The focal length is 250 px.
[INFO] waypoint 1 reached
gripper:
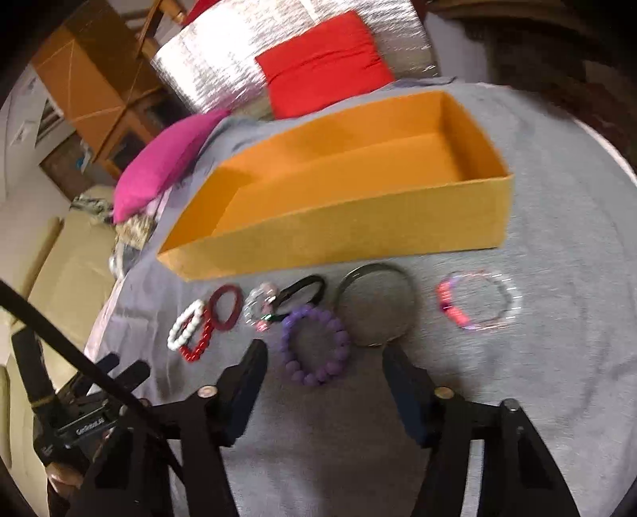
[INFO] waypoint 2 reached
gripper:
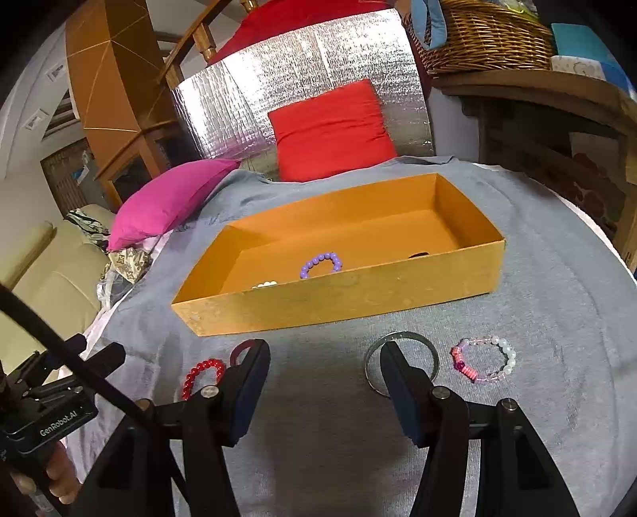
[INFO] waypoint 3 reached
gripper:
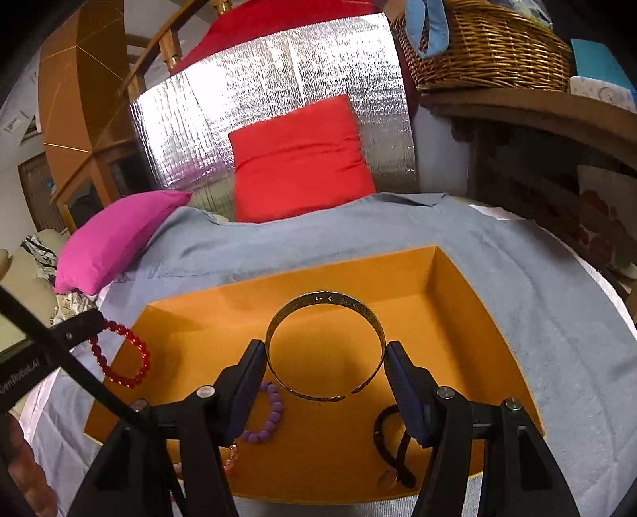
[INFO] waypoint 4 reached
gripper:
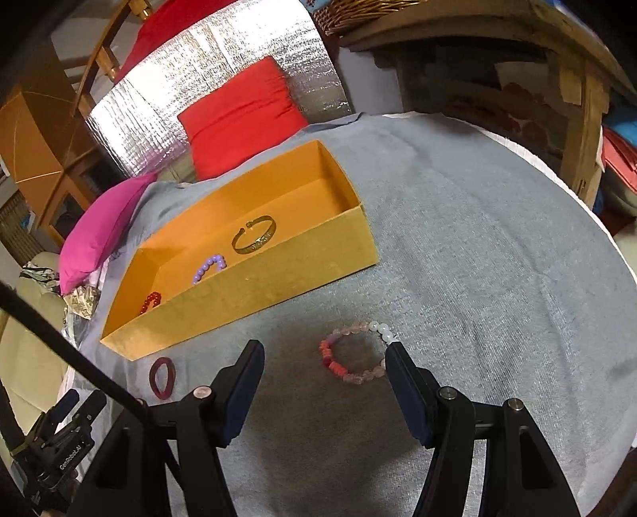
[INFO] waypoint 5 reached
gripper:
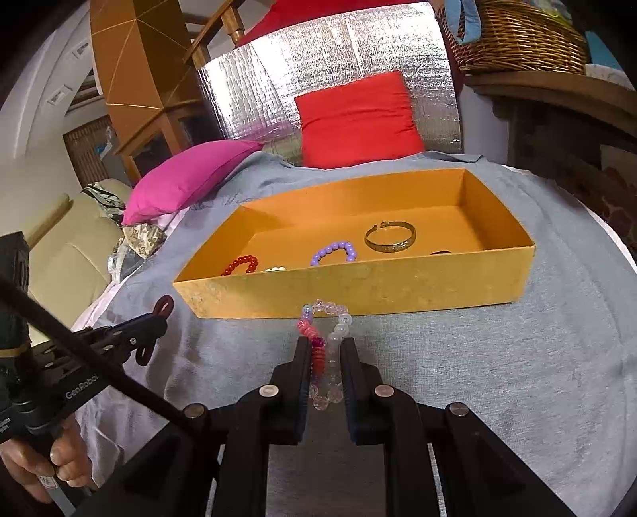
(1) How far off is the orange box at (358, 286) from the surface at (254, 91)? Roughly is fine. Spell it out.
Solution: One hundred centimetres
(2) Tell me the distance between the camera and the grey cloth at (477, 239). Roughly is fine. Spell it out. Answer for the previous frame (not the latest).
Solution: Nineteen centimetres
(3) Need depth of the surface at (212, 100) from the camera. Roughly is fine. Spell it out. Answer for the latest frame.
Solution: Seventy-eight centimetres
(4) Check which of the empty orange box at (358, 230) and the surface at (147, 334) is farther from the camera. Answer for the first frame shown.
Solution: The surface at (147, 334)
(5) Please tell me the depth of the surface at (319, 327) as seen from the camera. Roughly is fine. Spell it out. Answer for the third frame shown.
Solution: Twenty-five centimetres
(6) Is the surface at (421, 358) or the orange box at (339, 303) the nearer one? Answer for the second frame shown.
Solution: The surface at (421, 358)
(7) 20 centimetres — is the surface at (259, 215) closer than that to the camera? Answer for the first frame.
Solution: No
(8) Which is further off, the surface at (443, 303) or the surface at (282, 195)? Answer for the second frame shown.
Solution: The surface at (282, 195)
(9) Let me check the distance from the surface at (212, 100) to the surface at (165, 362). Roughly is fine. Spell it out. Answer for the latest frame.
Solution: One hundred eight centimetres
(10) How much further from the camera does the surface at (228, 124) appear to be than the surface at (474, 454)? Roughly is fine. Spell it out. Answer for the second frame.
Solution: Seventy-one centimetres
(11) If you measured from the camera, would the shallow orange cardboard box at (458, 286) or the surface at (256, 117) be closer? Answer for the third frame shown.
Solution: The shallow orange cardboard box at (458, 286)
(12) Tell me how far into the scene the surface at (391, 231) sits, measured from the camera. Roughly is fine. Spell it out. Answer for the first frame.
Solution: Sixteen centimetres
